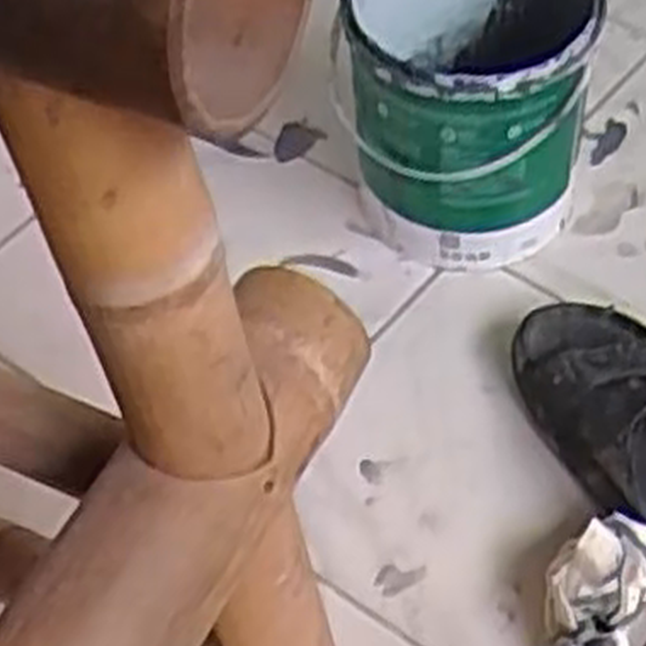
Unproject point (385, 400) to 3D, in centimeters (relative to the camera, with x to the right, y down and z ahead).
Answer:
(4.6, 5.7, 90.6)

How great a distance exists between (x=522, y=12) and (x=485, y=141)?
6.28 inches

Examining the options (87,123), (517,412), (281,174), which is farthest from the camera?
(281,174)

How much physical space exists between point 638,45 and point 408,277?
31.4 centimetres

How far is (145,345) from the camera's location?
0.430 m

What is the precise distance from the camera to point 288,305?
20.74 inches

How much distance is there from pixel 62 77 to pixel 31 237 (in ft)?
2.318

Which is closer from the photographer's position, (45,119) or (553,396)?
(45,119)

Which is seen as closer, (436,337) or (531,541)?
(531,541)

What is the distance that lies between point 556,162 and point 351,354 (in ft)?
1.338

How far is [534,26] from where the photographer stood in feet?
3.233

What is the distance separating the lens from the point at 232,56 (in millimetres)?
352

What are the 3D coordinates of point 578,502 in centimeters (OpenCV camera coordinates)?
(17.6, 12.3, 83.2)

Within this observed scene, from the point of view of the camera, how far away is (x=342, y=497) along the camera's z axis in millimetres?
854

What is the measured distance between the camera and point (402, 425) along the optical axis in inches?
35.29

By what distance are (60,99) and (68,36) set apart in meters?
0.044

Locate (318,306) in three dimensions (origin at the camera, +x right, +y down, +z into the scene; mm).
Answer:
(-2, -6, 530)

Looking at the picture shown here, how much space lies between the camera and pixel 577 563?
0.752 metres

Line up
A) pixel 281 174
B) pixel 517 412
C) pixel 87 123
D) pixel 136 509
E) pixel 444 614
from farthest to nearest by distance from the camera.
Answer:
pixel 281 174 → pixel 517 412 → pixel 444 614 → pixel 136 509 → pixel 87 123

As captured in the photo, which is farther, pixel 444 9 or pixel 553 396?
pixel 444 9

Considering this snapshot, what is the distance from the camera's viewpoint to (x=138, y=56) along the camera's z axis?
0.297m

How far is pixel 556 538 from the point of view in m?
0.815

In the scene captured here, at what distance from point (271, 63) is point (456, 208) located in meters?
0.595
